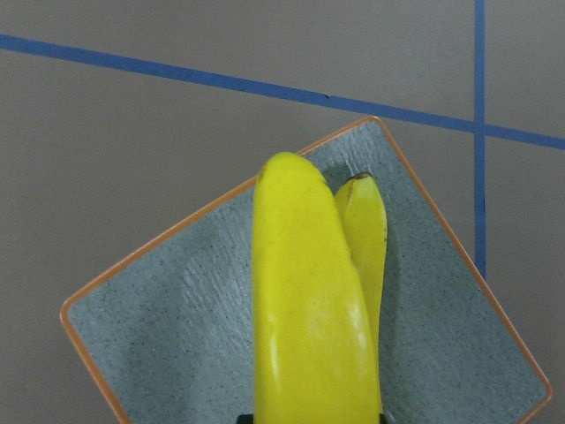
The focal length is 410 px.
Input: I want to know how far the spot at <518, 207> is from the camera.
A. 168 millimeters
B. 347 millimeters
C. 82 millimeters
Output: B
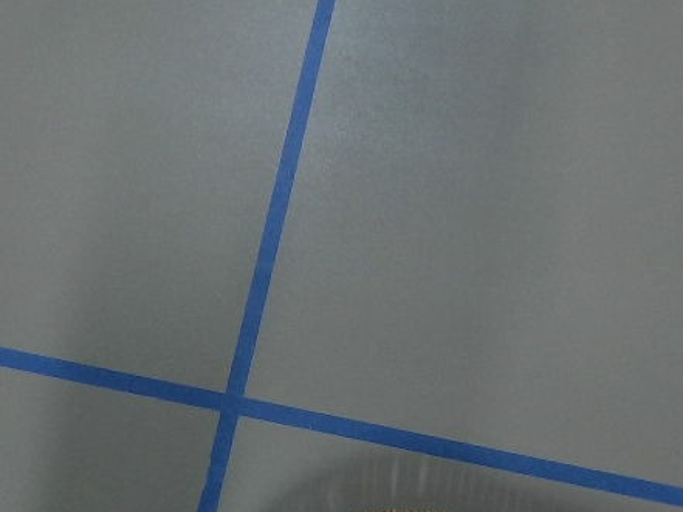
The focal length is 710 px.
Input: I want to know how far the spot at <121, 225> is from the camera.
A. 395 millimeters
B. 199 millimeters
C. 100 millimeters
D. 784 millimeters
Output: A
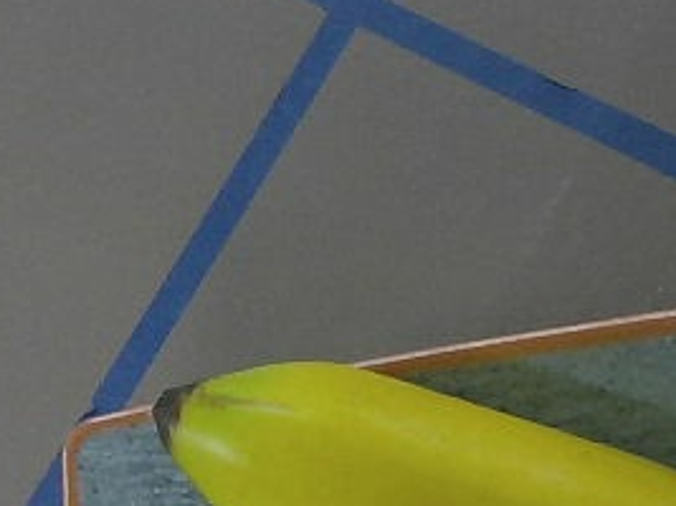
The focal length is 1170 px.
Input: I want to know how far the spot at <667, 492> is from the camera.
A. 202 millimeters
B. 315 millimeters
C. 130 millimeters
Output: A
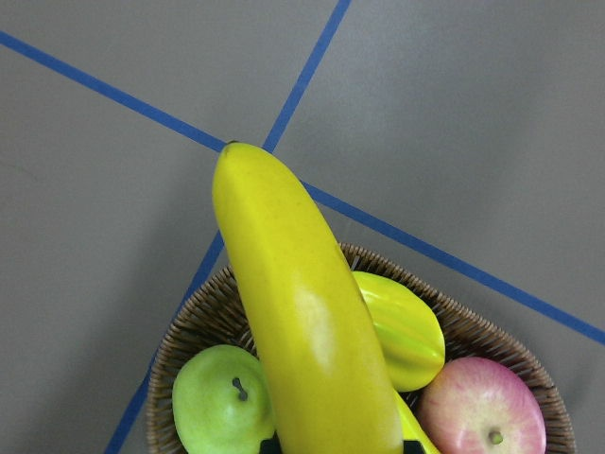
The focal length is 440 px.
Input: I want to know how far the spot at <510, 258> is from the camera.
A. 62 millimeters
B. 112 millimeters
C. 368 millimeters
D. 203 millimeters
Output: C
